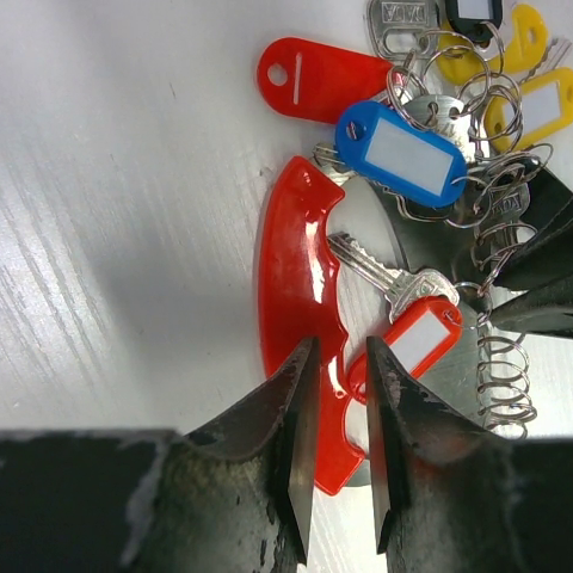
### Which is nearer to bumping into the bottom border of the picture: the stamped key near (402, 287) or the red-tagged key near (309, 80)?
The stamped key

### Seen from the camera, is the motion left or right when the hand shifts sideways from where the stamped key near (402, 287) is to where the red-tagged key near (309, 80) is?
Left

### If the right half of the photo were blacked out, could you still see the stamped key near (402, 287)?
No

